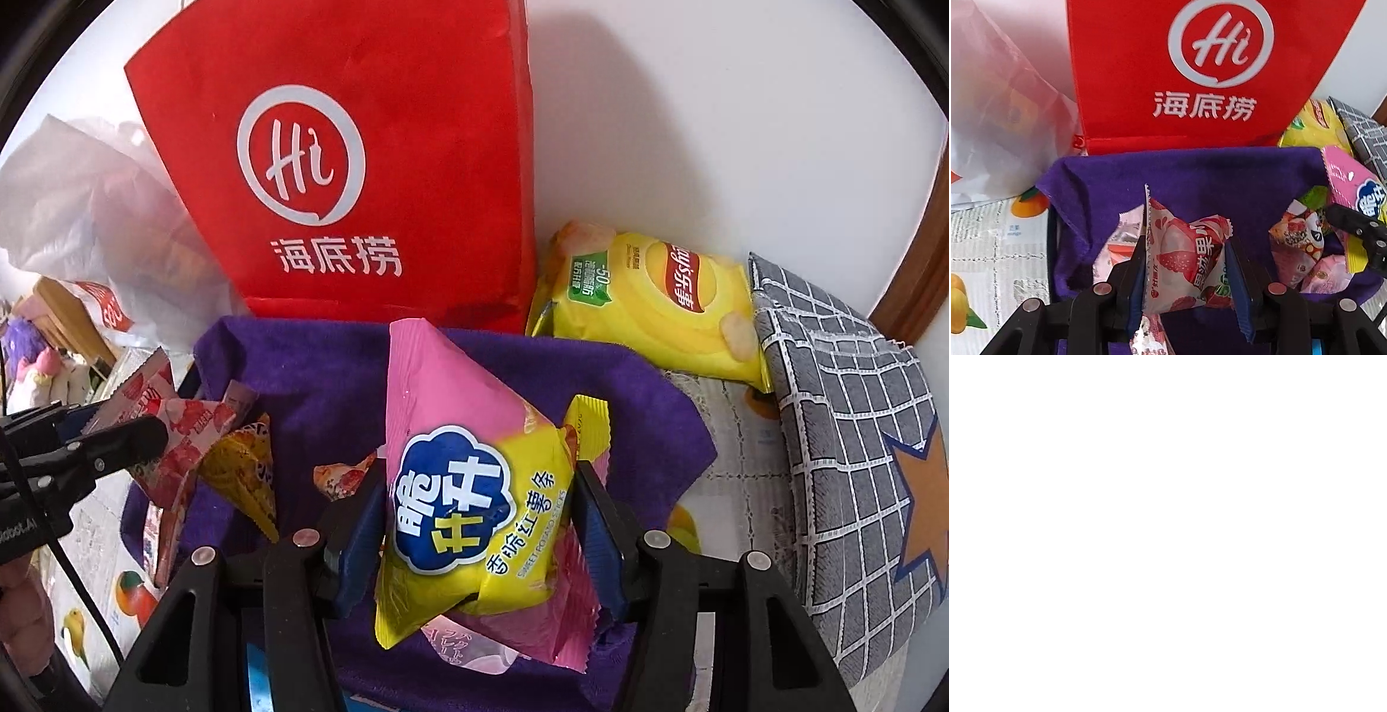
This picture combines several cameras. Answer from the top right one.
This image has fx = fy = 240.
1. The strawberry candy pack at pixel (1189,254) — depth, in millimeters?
105 mm
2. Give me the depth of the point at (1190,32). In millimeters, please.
151 mm
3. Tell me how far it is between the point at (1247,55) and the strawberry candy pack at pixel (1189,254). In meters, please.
0.156 m
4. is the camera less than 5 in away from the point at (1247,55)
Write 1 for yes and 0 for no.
0
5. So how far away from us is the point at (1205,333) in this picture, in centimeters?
17.6 cm
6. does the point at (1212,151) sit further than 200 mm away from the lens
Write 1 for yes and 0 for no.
1
